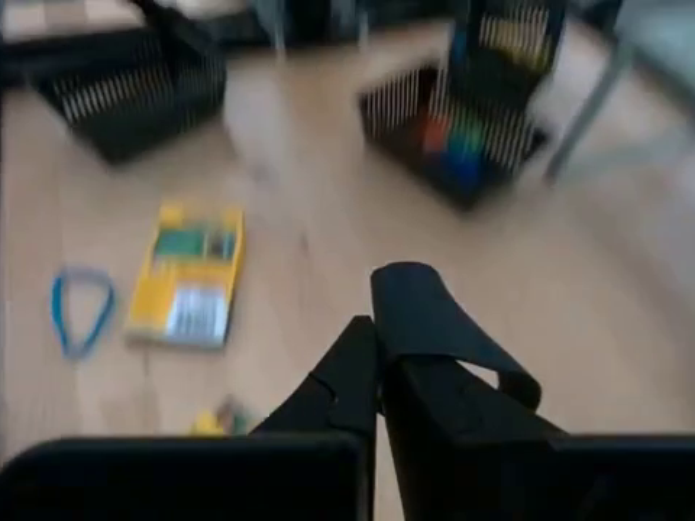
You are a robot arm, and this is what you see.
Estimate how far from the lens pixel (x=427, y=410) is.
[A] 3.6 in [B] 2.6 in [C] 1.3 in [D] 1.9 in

B

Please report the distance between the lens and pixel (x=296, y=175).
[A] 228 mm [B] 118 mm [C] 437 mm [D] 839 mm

C

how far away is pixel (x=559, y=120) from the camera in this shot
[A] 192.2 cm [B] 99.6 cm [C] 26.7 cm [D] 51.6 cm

D

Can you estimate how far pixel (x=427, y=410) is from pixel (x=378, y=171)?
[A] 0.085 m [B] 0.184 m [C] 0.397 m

C

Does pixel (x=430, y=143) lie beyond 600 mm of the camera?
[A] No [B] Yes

A

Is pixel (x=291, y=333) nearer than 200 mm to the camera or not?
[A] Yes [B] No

B

